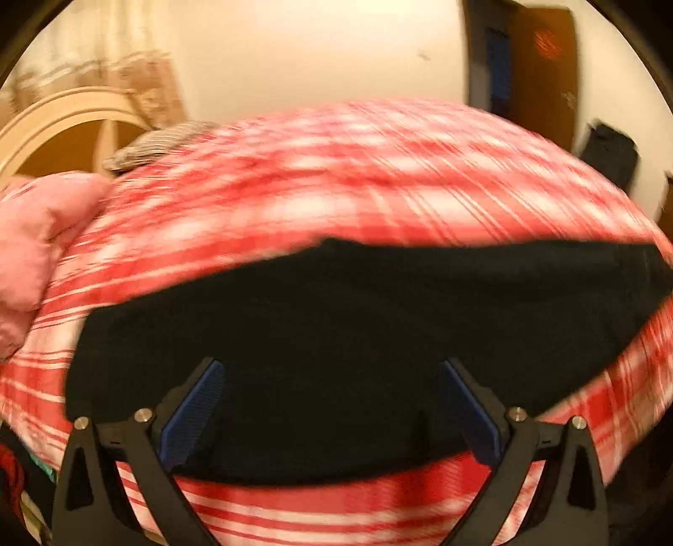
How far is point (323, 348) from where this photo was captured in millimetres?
148

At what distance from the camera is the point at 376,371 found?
135 mm

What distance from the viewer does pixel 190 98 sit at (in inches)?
47.99

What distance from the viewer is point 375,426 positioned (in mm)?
115

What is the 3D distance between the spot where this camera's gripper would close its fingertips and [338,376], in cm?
1.6

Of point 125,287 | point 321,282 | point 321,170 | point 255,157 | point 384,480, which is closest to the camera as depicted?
point 384,480

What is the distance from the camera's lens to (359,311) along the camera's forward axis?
0.530 ft

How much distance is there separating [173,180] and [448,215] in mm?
532

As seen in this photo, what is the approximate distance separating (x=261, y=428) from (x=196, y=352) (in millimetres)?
69

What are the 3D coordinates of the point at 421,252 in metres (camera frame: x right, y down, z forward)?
(0.074, -0.028, 0.196)

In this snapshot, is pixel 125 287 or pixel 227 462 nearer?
pixel 227 462

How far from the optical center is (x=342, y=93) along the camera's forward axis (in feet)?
5.011

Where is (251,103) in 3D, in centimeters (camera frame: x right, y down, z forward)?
(-54.9, -130.6, 143.8)

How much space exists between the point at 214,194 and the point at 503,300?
15.16 inches

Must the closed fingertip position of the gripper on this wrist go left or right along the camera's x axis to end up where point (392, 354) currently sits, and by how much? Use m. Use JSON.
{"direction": "right", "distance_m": 0.037}

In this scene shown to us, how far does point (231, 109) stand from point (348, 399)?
198.8 cm

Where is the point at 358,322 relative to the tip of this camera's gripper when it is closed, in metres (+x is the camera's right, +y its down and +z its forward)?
(0.018, -0.013, 0.026)

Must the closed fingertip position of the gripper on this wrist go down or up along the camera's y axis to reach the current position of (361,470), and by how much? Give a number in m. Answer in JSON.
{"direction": "down", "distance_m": 0.055}

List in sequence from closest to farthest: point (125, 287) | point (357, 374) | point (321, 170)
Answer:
point (357, 374)
point (125, 287)
point (321, 170)

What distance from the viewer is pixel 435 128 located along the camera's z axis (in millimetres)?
536

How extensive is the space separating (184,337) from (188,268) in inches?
3.56

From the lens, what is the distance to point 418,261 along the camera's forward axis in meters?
0.189

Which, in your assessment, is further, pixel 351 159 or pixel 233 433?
pixel 351 159

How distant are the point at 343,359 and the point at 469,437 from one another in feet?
0.284

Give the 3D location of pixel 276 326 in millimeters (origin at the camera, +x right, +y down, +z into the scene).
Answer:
(-33, 26, 160)

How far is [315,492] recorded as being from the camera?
0.337 feet
